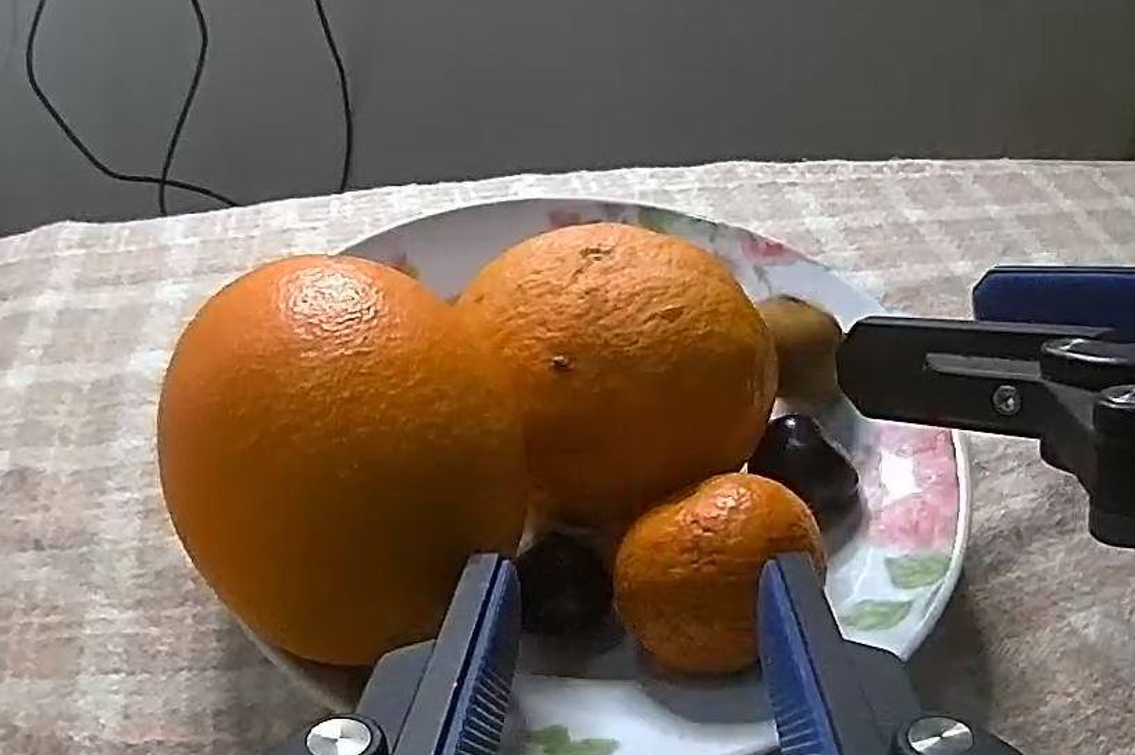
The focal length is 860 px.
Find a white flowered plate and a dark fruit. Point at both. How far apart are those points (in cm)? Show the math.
White flowered plate: pixel (589, 716), depth: about 14.2 cm
Dark fruit: pixel (559, 578), depth: about 16.4 cm
Difference across the image: about 2.2 cm
Depth difference = 16.4 - 14.2 = 2.2 cm
Total distance = sqrt(difference across the image^2 + depth difference^2) = sqrt(2.2^2 + 2.2^2) = 3.1 cm
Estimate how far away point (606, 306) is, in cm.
16.8
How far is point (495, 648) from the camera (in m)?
0.102
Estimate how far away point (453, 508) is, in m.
0.122
